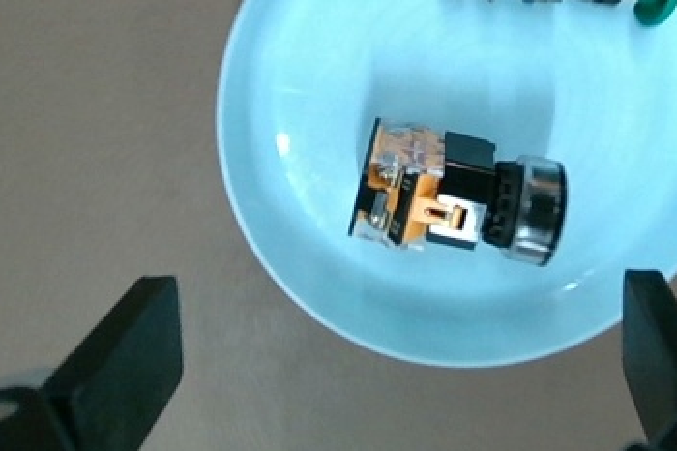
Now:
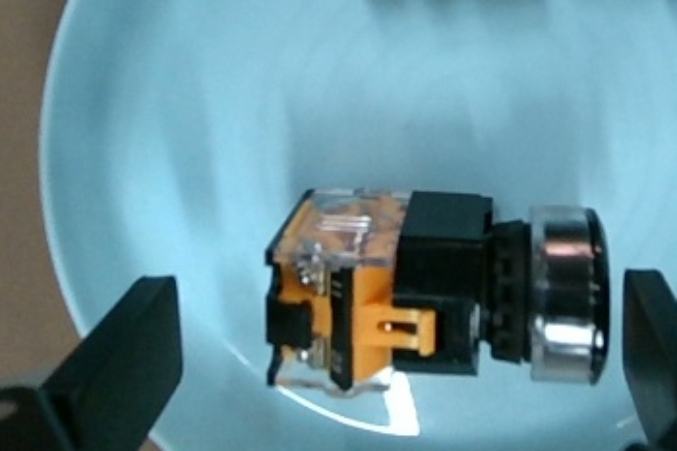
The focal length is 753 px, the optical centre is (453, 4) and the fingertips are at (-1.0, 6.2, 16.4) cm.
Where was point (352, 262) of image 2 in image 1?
[419, 170]
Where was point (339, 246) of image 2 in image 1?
[407, 158]
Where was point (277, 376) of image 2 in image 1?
[353, 230]
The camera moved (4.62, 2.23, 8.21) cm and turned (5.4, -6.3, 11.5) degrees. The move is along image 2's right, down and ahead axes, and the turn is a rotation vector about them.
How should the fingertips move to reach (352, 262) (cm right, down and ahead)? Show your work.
Match in image 1: (419, 170)
Lens distortion: small
Without the rotation = (419, 170) rotated by (-5.4, 6.3, -11.5) degrees = (544, 242)
Shift in x = 544 - 352 = 192 px
Pixels from centre = 544 - 453 = 91 px
Depth = (focal length * move right - pixels from centre * move ahead) / shift = (753 * 4.62 - 91 * 8.21) / 192 = (3478.86 - 747.11) / 192 = 2731.75 / 192 = 14.2 cm
Right of the camera = (x - centre x) * depth / focal length = (352 - 453) * 14.2 / 753 = -1.9 cm
Down from the camera = (y - centre y) * depth / focal length = (262 - 4) * 14.2 / 753 = 4.9 cm
From the fingertips = (right, down, depth) - fingertips = (-1.9, 4.9, 14.2) - (-1.0, 6.2, 16.4) = (-0.9, -1.3, -2.2) cm
Is that point where the fingertips would close? maybe
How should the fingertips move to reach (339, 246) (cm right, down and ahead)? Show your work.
Match in image 1: (407, 158)
Lens distortion: small
Without the rotation = (407, 158) rotated by (-5.4, 6.3, -11.5) degrees = (529, 231)
Shift in x = 529 - 339 = 190 px
Pixels from centre = 529 - 453 = 76 px
Depth = (focal length * move right - pixels from centre * move ahead) / shift = (753 * 4.62 - 76 * 8.21) / 190 = (3478.86 - 623.96) / 190 = 2854.9 / 190 = 15.0 cm
Right of the camera = (x - centre x) * depth / focal length = (339 - 453) * 15.0 / 753 = -2.3 cm
Down from the camera = (y - centre y) * depth / focal length = (246 - 4) * 15.0 / 753 = 4.8 cm
From the fingertips = (right, down, depth) - fingertips = (-2.3, 4.8, 15.0) - (-1.0, 6.2, 16.4) = (-1.3, -1.4, -1.4) cm
Is that point where the fingertips would close? maybe
